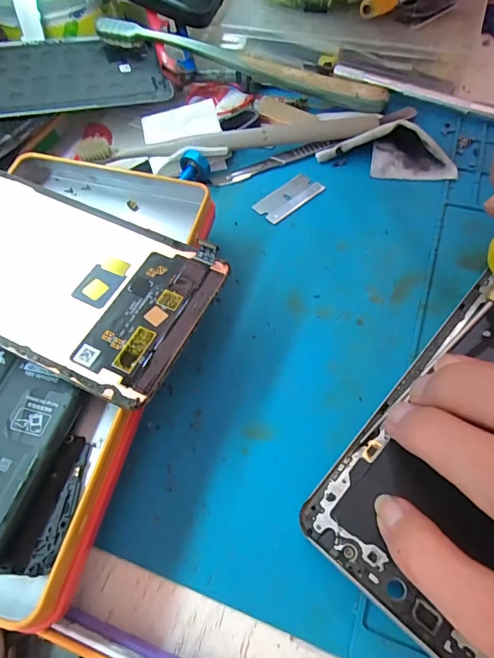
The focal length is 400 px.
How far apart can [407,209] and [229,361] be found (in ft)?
0.417

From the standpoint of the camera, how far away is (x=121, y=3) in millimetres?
253

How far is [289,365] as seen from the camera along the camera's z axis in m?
0.170

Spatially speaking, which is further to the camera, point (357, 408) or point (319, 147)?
point (319, 147)

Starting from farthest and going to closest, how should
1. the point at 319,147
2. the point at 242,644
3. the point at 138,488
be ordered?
the point at 319,147, the point at 138,488, the point at 242,644

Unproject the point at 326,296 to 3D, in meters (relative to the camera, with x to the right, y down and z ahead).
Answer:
(0.038, -0.015, 0.186)

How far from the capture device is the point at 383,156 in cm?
22.4

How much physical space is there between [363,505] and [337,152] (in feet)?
0.617

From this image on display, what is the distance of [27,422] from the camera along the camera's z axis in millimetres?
139

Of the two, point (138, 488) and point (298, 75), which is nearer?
point (138, 488)

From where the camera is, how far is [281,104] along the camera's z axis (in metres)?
0.254

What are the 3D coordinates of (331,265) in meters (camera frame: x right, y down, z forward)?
(0.042, -0.031, 0.195)

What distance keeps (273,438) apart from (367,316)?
0.229 feet

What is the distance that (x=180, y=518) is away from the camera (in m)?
0.144

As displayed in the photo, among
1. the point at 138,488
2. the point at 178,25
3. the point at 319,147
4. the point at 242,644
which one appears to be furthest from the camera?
the point at 178,25

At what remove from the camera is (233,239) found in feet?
0.684

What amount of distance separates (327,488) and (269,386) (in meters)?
0.047

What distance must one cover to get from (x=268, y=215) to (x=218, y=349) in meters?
0.083

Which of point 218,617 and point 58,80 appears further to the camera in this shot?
point 58,80

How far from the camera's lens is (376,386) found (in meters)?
0.160

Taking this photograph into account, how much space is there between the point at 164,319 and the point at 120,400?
0.110 ft

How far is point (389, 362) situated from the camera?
0.165 meters

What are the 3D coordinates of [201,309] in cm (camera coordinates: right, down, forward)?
(-1.7, -0.7, 15.3)
